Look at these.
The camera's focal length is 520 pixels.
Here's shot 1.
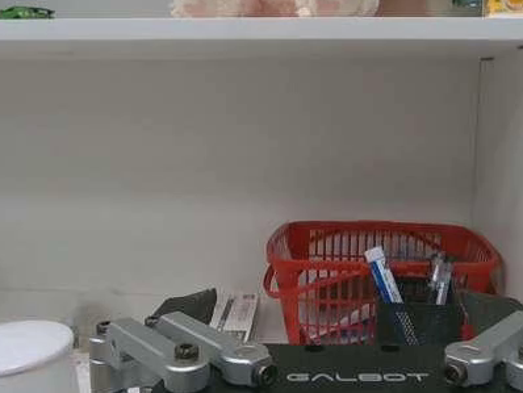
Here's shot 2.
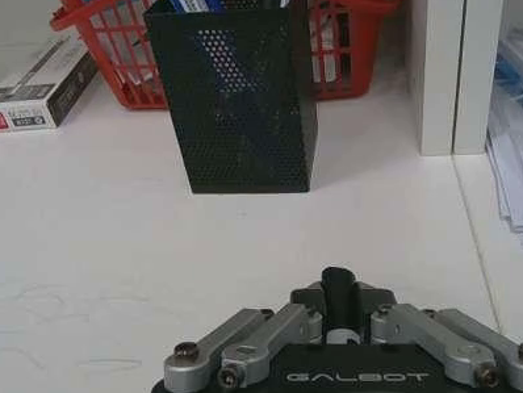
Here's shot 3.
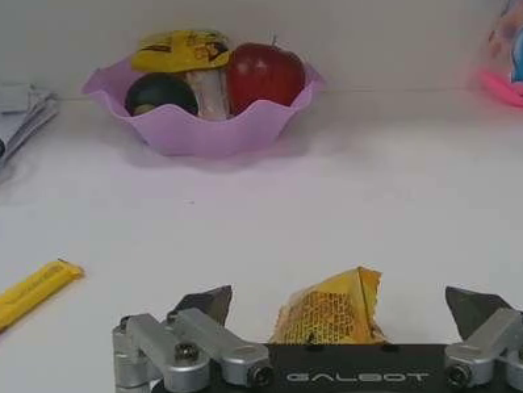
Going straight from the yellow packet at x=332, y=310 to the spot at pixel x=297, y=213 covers 16.9 centimeters.
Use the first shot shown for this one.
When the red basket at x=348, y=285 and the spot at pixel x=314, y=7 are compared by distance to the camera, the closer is the spot at pixel x=314, y=7.
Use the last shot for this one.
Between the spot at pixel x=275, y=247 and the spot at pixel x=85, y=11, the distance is 36.7 centimeters.
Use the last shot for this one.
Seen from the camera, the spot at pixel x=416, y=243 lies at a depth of 34.5 centimeters.
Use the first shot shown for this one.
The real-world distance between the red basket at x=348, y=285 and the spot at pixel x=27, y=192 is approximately 49.3 centimeters.
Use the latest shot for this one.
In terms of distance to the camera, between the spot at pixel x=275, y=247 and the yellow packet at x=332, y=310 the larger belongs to the spot at pixel x=275, y=247.
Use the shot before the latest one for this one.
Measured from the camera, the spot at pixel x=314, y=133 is 33.4 centimeters away.
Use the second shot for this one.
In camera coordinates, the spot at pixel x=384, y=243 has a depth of 25.9 centimeters.
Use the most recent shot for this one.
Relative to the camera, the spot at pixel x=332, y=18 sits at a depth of 58.1 centimeters.
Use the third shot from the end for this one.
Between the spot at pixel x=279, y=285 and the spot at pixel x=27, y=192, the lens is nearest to the spot at pixel x=279, y=285.
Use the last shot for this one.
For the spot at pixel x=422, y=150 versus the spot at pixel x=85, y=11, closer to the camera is the spot at pixel x=422, y=150.
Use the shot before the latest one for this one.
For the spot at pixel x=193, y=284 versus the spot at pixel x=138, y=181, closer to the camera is the spot at pixel x=193, y=284.
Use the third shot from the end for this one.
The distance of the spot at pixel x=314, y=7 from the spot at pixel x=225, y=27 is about 7.9 centimeters.
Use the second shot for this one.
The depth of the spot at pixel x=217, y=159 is 29.6 centimeters.
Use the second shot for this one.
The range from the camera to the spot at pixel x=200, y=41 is 25.3 centimeters.
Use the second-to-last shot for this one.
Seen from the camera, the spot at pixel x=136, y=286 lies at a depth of 26.3 centimeters.
